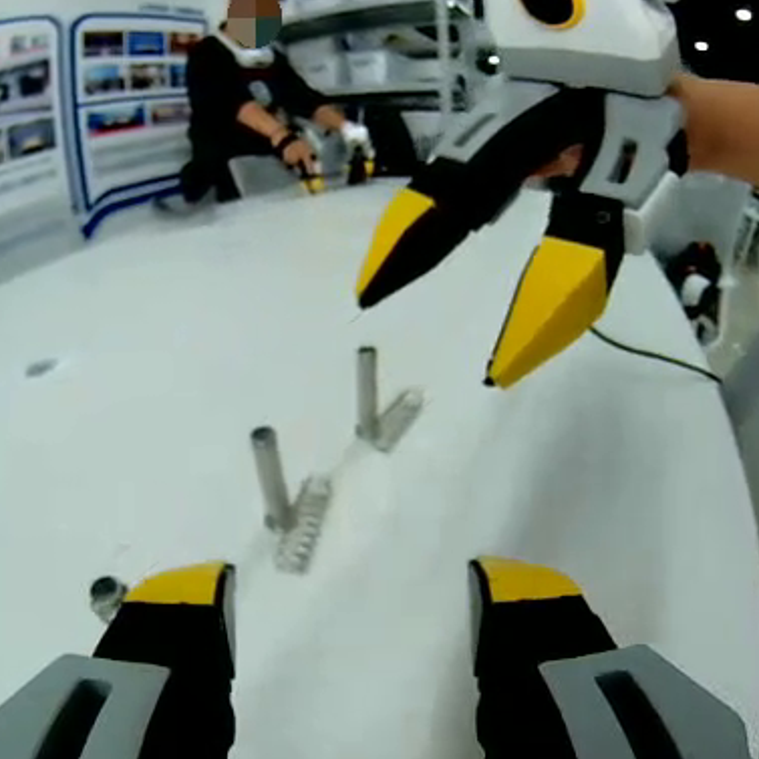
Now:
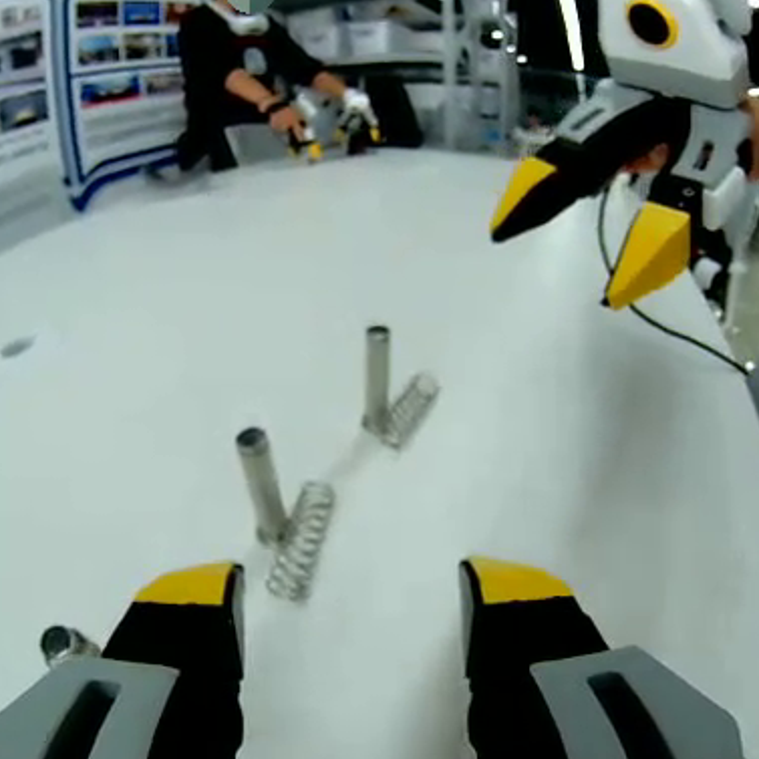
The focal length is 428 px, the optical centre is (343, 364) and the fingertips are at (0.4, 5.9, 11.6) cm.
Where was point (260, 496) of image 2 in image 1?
[269, 485]
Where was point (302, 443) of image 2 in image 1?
[304, 447]
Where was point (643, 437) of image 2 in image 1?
[619, 444]
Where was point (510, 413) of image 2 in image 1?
[487, 423]
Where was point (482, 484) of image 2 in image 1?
[460, 481]
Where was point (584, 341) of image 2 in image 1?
[558, 360]
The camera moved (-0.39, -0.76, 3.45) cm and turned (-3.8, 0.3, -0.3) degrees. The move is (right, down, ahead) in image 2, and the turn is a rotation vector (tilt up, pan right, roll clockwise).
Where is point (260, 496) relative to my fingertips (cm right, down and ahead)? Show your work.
Match in image 1: (269, 485)
Lens distortion: small
Corrected for the turn = (269, 485) rotated by (3.8, -0.3, 0.3) degrees = (267, 455)
Shift in y = 455 - 496 = -41 px
Pixels from centre = 455 - 364 = 91 px
Depth = (focal length * move down - pixels from centre * move ahead) / shift = (428 * (-0.76) - 91 * 3.45) / (-41) = (-325.28 - 313.95) / (-41) = -639.23 / (-41) = 15.6 cm
Right of the camera ≈ -3.1 cm
Down from the camera ≈ 5.0 cm
Offset = (right, down, depth) - fingertips = (-3.1, 5.0, 15.6) - (0.4, 5.9, 11.6) = (-3.5, -0.9, 4.0) cm
Would closing now pinch that exact spot? no
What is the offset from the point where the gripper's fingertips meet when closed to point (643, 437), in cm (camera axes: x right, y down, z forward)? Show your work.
Match in image 1: (619, 444)
Lens distortion: too large to triangulate
Estimated depth ≈ 20.5 cm
Right of the camera ≈ 17.7 cm
Down from the camera ≈ 4.3 cm
Offset = (right, down, depth) - fingertips = (17.7, 4.3, 20.5) - (0.4, 5.9, 11.6) = (17.3, -1.6, 8.9) cm
Would closing now pinch that exact spot? no
